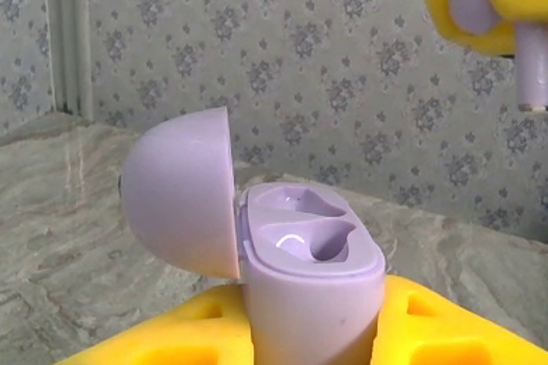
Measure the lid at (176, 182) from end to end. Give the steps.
Actual size ≈ 2.2 cm
Edge pixels: (173, 118), (182, 266)
Apparent size = √((182 - 173)² + (266 - 118)²) = 148 px
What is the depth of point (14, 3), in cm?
73.4
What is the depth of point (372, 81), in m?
0.720
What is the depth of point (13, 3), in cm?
73.2
